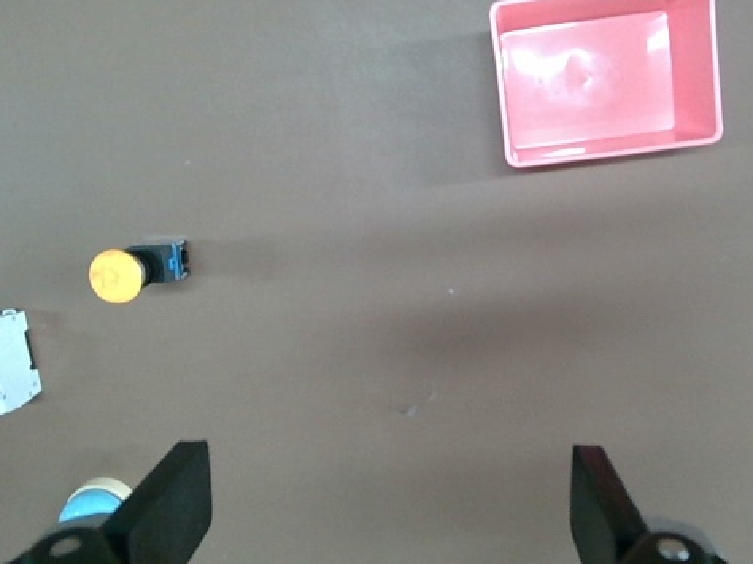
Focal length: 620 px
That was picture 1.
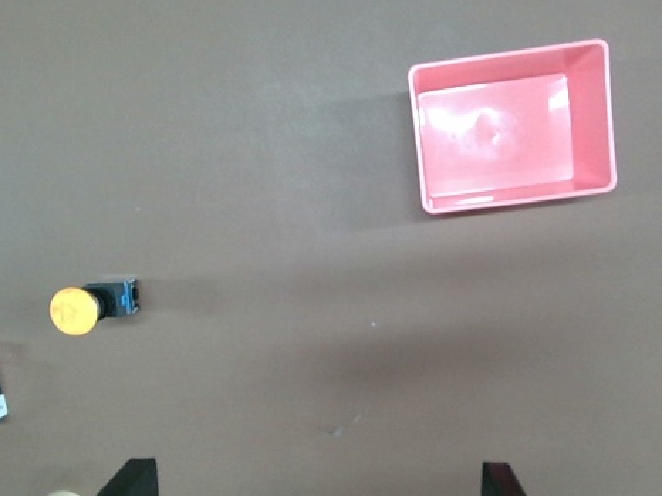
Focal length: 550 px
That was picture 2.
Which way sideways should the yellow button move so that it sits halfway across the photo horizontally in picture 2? right
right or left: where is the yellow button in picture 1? left
